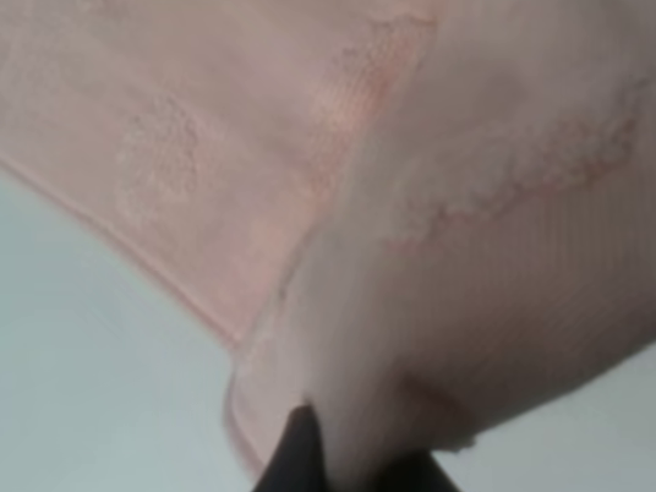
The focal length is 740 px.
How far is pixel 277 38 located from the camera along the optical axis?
20.3 centimetres

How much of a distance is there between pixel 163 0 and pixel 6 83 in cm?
5.9

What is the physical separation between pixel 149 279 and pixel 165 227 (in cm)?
1.7

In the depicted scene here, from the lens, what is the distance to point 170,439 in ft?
0.74

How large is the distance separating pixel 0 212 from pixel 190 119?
0.237 feet

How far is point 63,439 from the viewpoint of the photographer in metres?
0.23

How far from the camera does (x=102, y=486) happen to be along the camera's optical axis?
0.23 m

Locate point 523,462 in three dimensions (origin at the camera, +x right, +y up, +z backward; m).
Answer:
(0.051, -0.056, -0.197)

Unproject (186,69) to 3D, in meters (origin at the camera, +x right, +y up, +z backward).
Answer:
(-0.040, 0.051, -0.213)

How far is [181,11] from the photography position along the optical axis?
210 millimetres

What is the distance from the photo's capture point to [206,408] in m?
0.22

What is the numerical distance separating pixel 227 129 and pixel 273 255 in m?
0.04

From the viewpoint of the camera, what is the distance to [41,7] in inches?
8.71

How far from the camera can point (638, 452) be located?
0.628ft

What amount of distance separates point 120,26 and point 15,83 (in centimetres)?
4.1

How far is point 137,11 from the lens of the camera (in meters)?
0.21

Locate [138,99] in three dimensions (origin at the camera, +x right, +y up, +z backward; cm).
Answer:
(-5.6, 4.3, -21.8)
